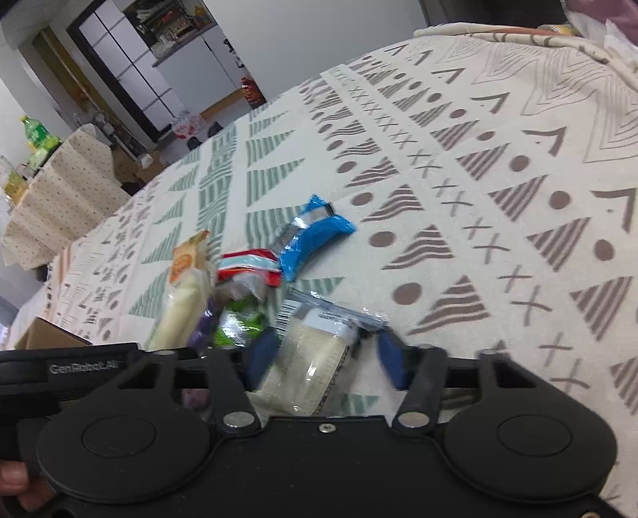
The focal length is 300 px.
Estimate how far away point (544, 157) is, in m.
0.17
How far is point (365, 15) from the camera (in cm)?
104.0
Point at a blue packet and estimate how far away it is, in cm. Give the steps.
Location: (318, 223)
Opposite edges: (278, 257), (334, 212)
Size in the image = sqrt((334 - 278)^2 + (257 - 212)^2) = 72 px
Actual size: about 5.2 cm
Distance = focal length * actual size / size in the image = 300 * 5.2 / 72 = 21.7 cm
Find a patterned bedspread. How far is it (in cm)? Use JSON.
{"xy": [481, 166], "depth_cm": 19.6}
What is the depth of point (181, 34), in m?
1.82
